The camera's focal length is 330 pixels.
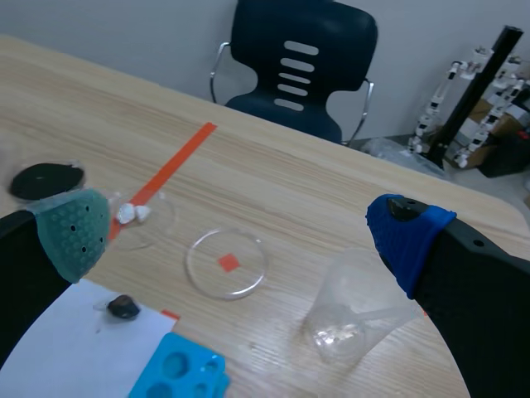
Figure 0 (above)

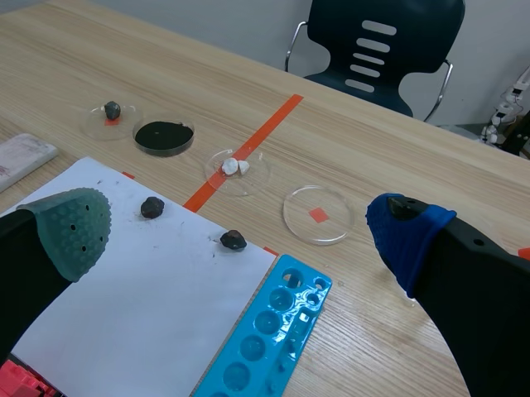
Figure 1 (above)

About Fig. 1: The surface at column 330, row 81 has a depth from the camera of 46.9in.
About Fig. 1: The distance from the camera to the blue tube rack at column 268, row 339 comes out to 9.6in.
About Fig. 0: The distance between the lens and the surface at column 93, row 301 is 12.5in.
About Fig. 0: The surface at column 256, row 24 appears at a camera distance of 39.5in.
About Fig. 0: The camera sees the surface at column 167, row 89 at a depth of 24.0in.
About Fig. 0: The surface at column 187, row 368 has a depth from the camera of 9.0in.
